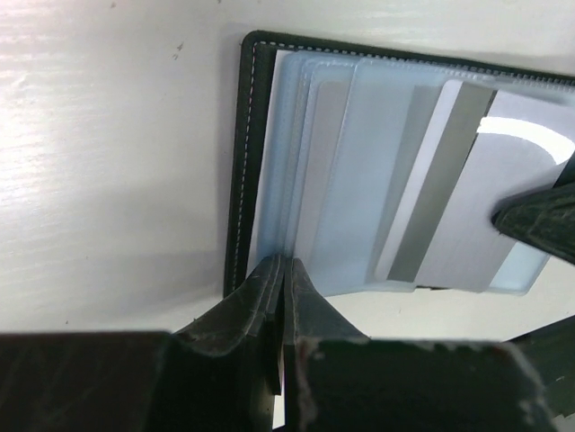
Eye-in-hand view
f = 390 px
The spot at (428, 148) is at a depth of 14.0 cm.
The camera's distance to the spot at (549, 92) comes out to 12.9 cm.
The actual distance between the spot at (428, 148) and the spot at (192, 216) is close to 8.8 cm.
